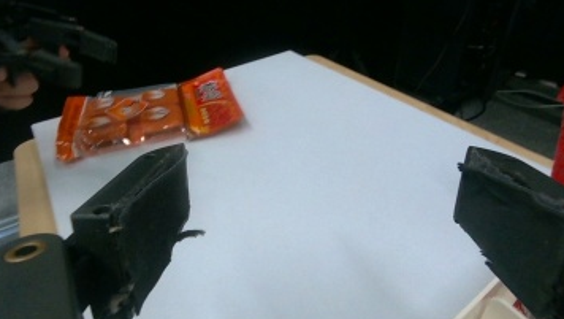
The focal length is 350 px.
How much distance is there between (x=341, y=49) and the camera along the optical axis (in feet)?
5.46

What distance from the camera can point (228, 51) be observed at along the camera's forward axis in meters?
1.36

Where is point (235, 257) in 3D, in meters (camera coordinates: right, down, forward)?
(-0.044, 0.093, 0.331)

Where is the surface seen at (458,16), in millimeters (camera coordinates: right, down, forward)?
(745, -602, 1414)

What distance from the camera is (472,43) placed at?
1610mm

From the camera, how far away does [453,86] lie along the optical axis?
1.62 metres

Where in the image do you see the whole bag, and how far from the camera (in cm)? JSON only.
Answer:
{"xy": [151, 113], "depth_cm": 51.7}

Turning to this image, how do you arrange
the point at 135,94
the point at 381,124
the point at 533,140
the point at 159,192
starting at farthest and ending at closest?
the point at 533,140 > the point at 135,94 > the point at 381,124 > the point at 159,192

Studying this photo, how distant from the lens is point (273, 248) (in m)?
0.34

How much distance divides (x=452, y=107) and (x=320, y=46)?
723 mm

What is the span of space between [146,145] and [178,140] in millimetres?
43

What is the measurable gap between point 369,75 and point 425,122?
1356mm

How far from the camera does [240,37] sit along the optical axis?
4.460ft

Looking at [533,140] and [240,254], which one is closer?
[240,254]

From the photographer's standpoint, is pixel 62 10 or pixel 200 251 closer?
pixel 200 251

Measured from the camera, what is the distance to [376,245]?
0.33 m

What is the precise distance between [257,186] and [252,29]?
112.7cm

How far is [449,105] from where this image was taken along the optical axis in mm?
1686
